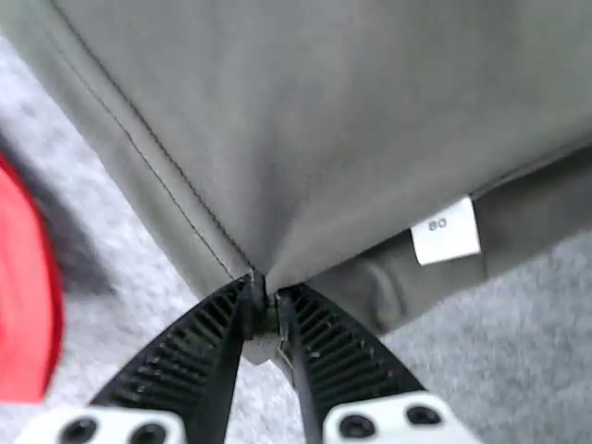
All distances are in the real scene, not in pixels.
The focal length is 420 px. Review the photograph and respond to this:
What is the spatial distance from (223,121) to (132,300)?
75 mm

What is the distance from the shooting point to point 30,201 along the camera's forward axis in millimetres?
144

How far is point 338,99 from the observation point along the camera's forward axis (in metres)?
0.14

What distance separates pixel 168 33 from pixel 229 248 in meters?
0.08

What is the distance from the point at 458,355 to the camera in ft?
0.49

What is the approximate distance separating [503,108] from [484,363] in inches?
3.47

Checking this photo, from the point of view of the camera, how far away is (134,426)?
0.238 ft

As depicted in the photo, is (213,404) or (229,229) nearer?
(213,404)

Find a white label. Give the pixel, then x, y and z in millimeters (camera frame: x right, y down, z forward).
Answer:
[445,229], at (54, 4, 142)

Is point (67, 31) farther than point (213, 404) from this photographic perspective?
Yes

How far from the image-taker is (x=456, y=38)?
13.9 centimetres

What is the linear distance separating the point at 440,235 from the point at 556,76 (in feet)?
0.21

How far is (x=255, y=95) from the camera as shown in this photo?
0.475 feet

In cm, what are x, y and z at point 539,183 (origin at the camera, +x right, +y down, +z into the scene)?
(8.6, -1.1, 14.2)

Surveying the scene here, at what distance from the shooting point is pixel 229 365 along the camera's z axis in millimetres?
107

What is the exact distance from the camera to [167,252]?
0.15 m

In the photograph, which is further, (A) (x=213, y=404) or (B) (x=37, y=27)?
(B) (x=37, y=27)

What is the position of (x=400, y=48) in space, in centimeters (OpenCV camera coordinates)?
(3.8, -5.5, 13.9)
